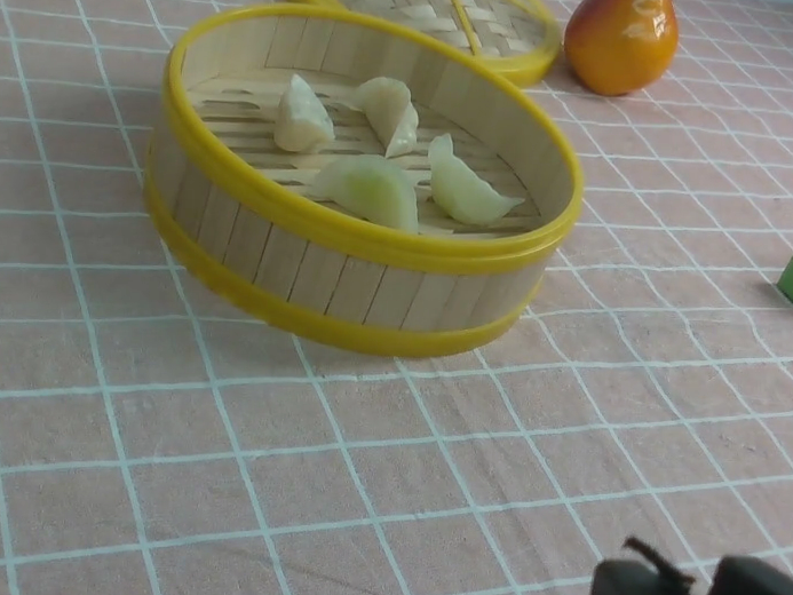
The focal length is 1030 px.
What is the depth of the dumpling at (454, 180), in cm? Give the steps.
True size ~ 5.2 cm
Endpoints: (428, 156), (498, 219)
Apparent size = sqrt((498 - 428)**2 + (219 - 156)**2) = 94 px
Distance = focal length * true size / apparent size = 1030 * 5.2 / 94 = 57.0 cm
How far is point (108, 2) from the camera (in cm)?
69.6
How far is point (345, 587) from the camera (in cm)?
39.5
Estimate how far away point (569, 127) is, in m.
0.770
